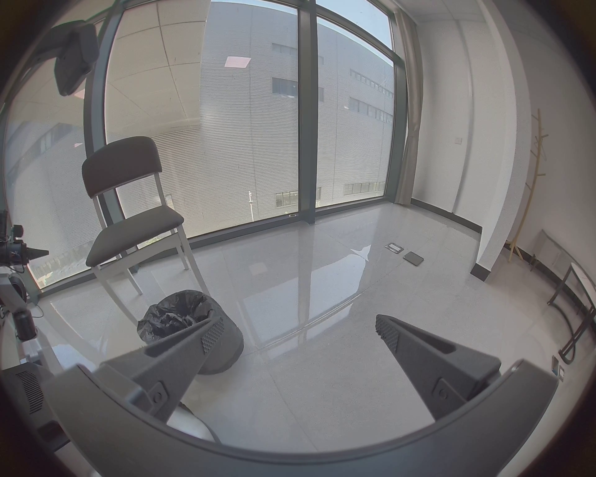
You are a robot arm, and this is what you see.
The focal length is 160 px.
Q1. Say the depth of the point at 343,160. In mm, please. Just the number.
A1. 1544

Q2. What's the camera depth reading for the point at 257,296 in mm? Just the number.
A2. 754

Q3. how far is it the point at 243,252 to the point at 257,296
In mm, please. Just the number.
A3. 402

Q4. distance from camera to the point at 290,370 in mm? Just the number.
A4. 462

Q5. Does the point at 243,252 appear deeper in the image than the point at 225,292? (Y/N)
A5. Y

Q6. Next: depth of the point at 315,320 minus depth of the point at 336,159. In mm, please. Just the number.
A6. -857

